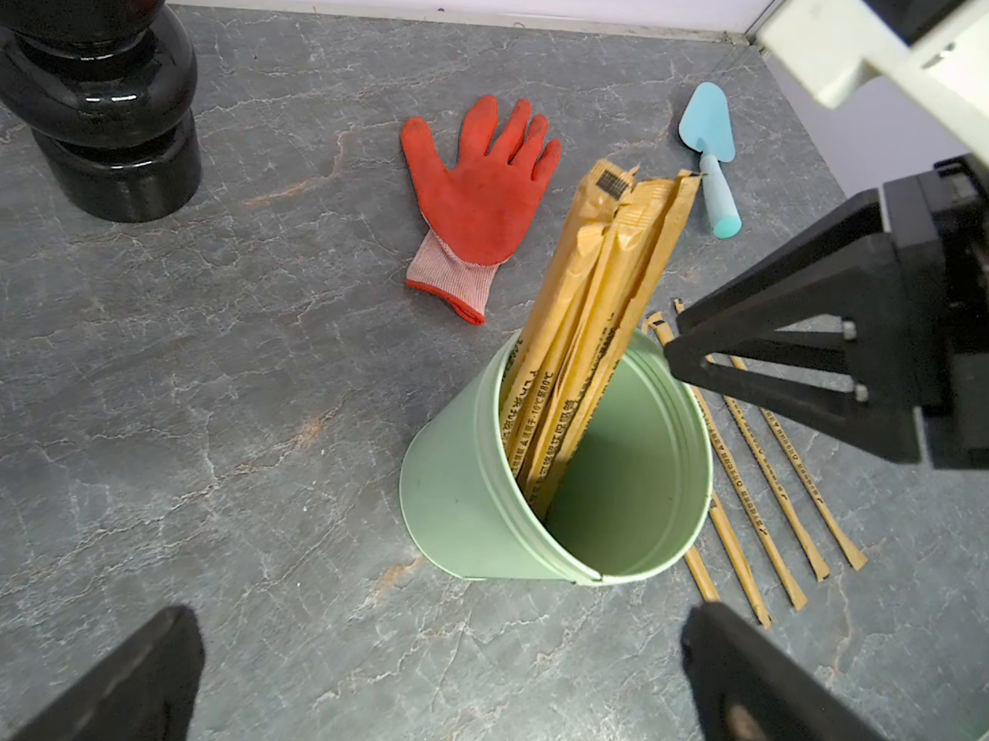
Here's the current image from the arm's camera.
approach-axis distance from fingertips to the red glove at pixel column 477, row 193: 37.6 centimeters
the black vase at pixel column 89, row 102 forward offset from the gripper tips along the approach axis: 22.6 centimeters
the red glove at pixel column 477, row 193 left/right from fingers: right: 3.9 centimeters
